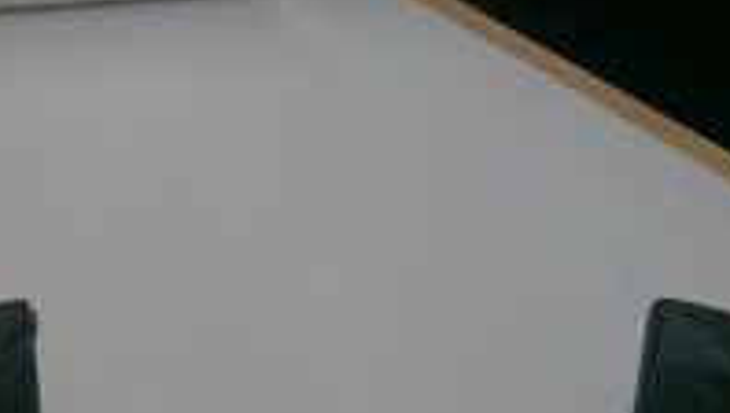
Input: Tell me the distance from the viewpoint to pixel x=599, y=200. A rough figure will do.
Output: It's 36 cm away.
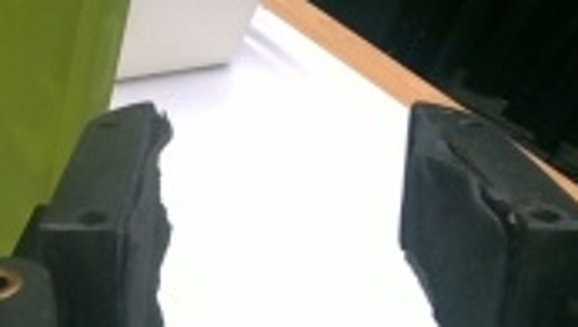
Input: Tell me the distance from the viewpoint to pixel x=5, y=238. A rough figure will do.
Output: It's 19 cm away.
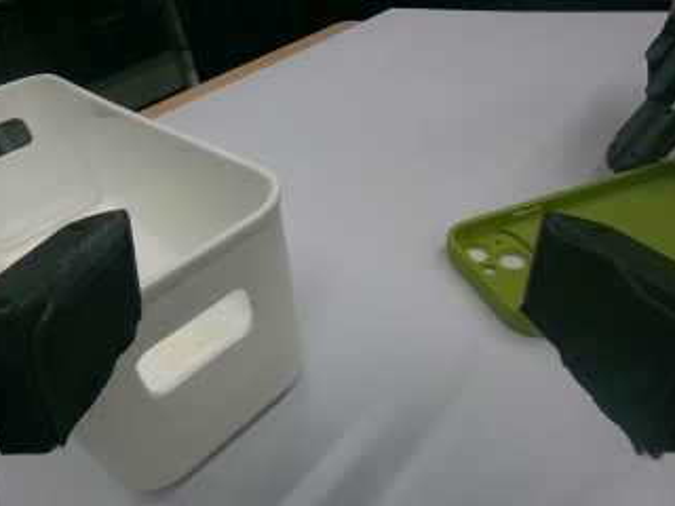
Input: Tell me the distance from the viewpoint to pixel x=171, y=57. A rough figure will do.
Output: It's 182 cm away.
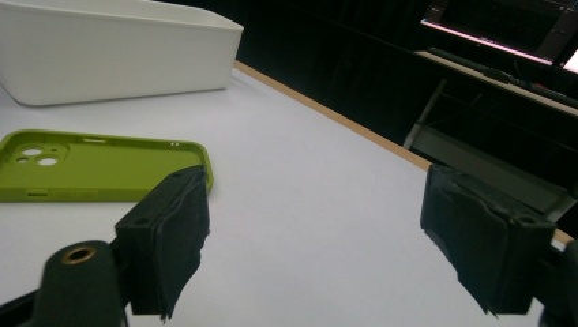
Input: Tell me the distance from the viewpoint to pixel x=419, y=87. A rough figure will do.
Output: It's 170 cm away.
